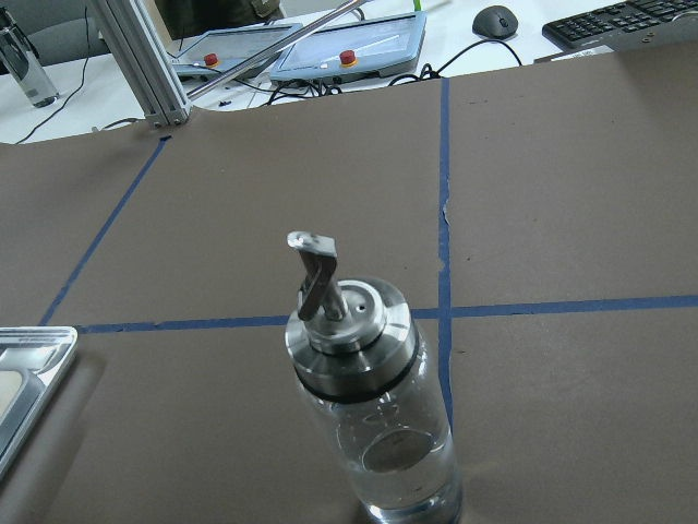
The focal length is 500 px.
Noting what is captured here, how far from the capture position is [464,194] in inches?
19.62

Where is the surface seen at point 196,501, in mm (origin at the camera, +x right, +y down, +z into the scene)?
(-102, 160, 334)

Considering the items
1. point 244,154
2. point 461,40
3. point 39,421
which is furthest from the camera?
point 461,40

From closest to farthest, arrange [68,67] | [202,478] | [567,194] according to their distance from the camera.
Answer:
1. [202,478]
2. [567,194]
3. [68,67]

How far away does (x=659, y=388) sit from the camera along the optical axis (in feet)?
1.050

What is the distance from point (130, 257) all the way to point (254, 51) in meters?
0.712

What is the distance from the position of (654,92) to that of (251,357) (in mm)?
510

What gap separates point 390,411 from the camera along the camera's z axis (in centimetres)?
19.6

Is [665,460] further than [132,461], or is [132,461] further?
[132,461]

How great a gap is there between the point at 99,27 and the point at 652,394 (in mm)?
725

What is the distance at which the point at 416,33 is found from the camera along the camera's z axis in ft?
3.197

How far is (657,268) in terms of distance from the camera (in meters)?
0.386

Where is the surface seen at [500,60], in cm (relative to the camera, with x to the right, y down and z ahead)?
(26.2, -35.0, 88.4)

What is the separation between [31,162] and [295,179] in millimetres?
480

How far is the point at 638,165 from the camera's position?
47.2 centimetres

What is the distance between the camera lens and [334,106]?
688 millimetres

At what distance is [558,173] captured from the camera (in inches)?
19.28

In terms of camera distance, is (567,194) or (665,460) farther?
(567,194)

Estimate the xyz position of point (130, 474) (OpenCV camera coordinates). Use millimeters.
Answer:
(-157, 152, 359)

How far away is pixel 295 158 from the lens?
614mm

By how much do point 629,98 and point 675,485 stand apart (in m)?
0.426

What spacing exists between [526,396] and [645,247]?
0.557 ft

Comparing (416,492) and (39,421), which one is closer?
(416,492)
